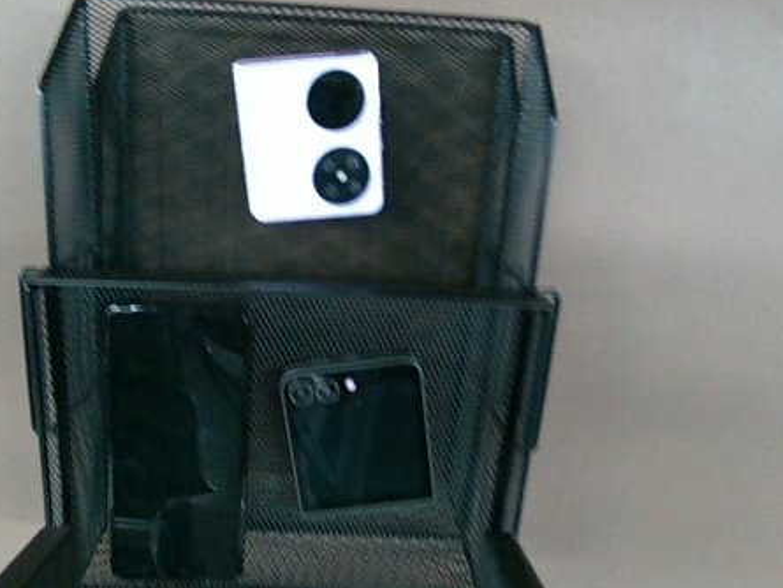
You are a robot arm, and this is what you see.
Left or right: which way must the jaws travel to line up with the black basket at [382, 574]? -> right
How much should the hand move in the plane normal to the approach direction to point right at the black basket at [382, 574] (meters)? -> right 0.045 m, then down 0.138 m
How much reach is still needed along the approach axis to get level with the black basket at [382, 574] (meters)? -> around 0.240 m
